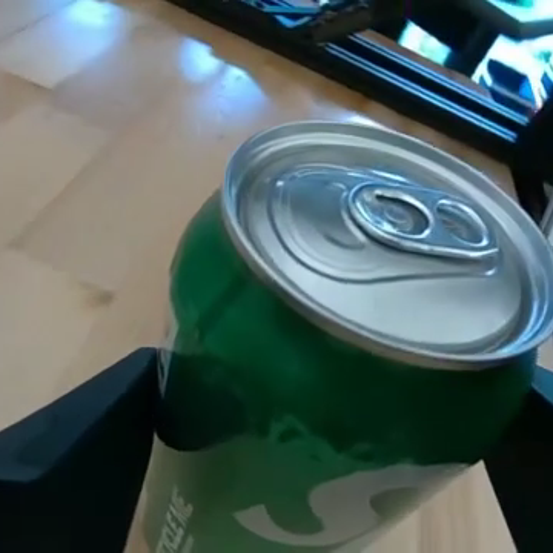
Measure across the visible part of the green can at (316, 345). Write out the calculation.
Physical size ≈ 5.7 cm
Endpoints: (171, 329), (533, 369)
Size in pixels = √((533 - 171)² + (369 - 329)²) = 364 px
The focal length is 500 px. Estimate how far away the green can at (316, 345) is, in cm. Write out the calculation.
Distance from the camera = focal length · physical size / size in pixels = 500 · 5.7 / 364 = 7.8 cm
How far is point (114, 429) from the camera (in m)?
0.08
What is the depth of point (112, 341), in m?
0.19
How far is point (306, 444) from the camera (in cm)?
7.2
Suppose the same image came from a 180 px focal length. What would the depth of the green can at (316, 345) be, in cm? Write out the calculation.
Distance from the camera = focal length · physical size / size in pixels = 180 · 5.7 / 364 = 2.8 cm
